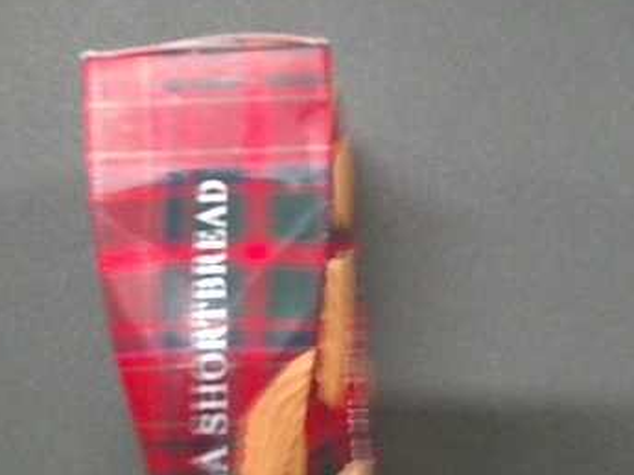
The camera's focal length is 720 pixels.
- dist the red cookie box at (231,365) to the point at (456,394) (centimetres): 11.6
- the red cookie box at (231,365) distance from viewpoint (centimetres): 10.7
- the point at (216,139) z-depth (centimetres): 10.8
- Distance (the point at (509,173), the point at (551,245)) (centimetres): 2.4
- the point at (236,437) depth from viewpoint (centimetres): 10.7
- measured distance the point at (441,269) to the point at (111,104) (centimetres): 12.3
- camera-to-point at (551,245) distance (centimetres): 20.8
